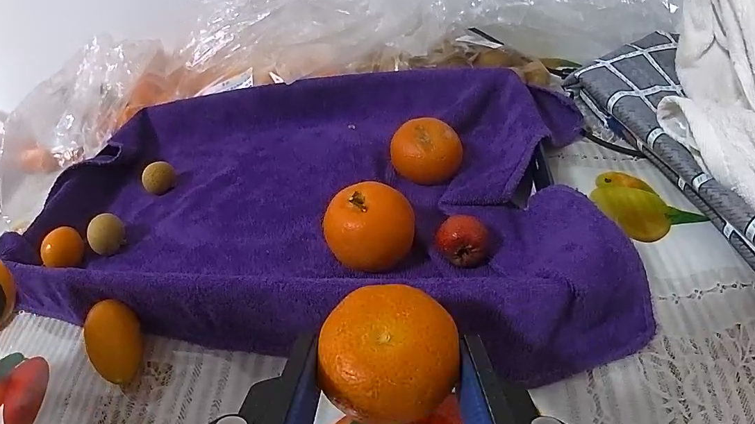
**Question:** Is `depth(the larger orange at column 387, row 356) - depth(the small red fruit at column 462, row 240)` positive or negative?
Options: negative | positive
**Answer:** negative

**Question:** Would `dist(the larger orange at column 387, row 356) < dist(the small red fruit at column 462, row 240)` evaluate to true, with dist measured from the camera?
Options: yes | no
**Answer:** yes

